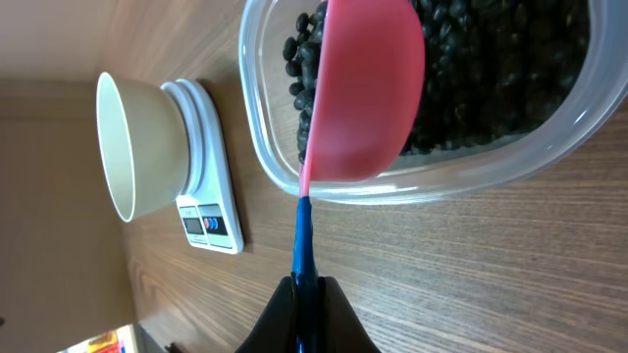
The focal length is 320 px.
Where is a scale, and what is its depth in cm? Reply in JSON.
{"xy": [206, 205], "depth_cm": 38.6}
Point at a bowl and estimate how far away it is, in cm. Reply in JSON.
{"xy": [142, 137], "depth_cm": 30.2}
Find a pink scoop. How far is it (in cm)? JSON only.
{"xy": [371, 68], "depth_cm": 10.0}
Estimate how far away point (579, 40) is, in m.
0.097
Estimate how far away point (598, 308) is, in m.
0.138
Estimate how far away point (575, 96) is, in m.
0.076
